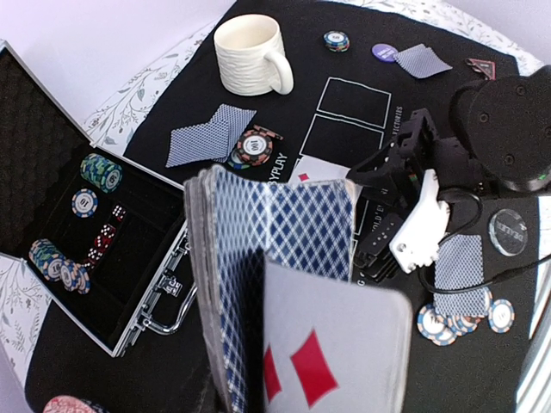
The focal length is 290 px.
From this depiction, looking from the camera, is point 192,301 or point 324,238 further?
point 192,301

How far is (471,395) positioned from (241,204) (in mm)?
340

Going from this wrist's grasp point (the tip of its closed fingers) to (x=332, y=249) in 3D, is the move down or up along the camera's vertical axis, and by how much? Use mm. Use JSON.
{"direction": "up", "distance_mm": 39}

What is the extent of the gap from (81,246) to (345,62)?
1.547 feet

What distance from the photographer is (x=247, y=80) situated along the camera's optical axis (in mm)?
373

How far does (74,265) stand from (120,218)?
85 millimetres

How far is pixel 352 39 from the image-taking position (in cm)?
44.3

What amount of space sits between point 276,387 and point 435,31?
0.629 m

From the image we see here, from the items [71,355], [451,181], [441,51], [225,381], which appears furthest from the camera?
[441,51]

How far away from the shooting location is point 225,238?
64mm

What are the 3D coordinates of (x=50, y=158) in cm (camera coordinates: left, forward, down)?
(29.5, 30.8, -5.9)

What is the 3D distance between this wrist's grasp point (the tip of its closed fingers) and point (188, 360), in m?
0.229

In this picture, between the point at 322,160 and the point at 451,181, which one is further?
the point at 322,160

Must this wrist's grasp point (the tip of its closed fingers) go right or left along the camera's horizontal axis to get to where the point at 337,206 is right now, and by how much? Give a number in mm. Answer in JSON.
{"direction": "right", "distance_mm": 17}

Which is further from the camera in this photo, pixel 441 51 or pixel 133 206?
pixel 441 51

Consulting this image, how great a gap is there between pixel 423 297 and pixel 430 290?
0.51 inches

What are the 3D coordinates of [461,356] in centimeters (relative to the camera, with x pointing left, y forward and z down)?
(-20.2, 24.2, 16.6)

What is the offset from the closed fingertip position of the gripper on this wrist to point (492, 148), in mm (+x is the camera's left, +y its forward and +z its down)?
(-116, 31, -81)

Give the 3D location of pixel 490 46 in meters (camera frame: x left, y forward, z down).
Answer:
(-0.446, 0.429, -0.323)

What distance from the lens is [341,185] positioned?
0.250 ft

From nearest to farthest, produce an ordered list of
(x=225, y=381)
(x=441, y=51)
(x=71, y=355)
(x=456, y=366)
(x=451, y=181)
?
(x=225, y=381) < (x=451, y=181) < (x=456, y=366) < (x=71, y=355) < (x=441, y=51)

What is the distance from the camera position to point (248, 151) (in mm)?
329

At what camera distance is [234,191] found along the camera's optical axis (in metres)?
0.069

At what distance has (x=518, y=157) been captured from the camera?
0.113m

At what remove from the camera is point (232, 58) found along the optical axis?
342 millimetres

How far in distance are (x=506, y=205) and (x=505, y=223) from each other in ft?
0.091

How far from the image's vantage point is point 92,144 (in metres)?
0.358
